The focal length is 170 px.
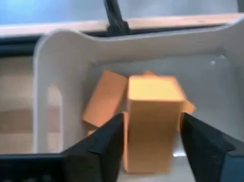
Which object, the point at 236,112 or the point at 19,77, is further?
the point at 19,77

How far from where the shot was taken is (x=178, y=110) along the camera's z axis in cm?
8.9

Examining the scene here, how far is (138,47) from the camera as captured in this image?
0.170 metres

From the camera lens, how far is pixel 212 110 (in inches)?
7.14

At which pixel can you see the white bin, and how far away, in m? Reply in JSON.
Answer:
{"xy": [74, 45], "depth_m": 0.155}

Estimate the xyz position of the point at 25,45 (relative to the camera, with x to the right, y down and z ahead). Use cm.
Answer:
(-11.8, -5.6, 21.3)

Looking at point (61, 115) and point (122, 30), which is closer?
point (61, 115)

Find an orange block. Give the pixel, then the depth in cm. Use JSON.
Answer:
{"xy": [153, 121], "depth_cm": 9.4}

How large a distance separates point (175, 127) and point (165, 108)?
0.013 meters

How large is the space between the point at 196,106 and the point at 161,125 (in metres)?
0.112

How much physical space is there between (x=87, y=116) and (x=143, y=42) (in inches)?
3.93

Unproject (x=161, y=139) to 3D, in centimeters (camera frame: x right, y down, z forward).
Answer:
(2.4, 3.0, 9.7)

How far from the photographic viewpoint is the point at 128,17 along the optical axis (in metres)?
0.214

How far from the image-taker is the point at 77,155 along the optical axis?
0.151 ft

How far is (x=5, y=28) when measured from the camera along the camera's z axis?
0.226 m

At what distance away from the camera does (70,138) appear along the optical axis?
16.5cm

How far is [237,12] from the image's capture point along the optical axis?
198 millimetres

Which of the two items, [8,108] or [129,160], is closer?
[129,160]

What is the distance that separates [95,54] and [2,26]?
143 millimetres
